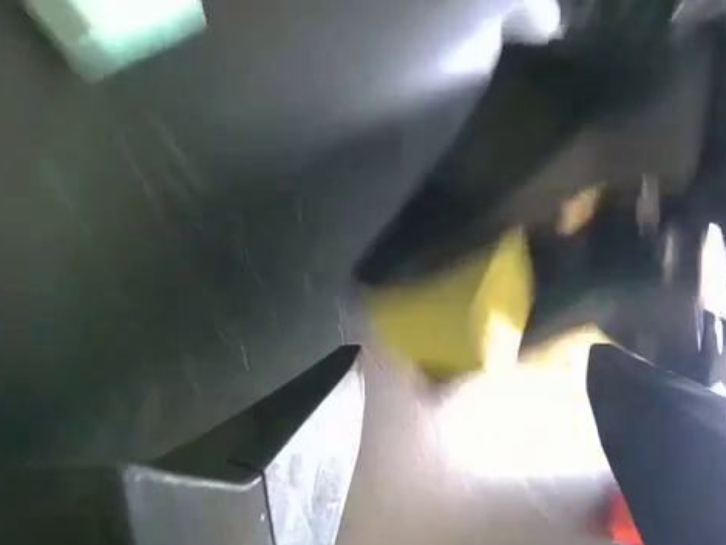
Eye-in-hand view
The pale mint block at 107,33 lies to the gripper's left.
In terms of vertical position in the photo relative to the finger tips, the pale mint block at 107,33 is further up.
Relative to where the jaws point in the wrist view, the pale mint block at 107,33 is 6.7 cm up.
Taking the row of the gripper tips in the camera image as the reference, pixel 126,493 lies below it.
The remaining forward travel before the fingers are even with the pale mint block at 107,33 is 1.5 cm.
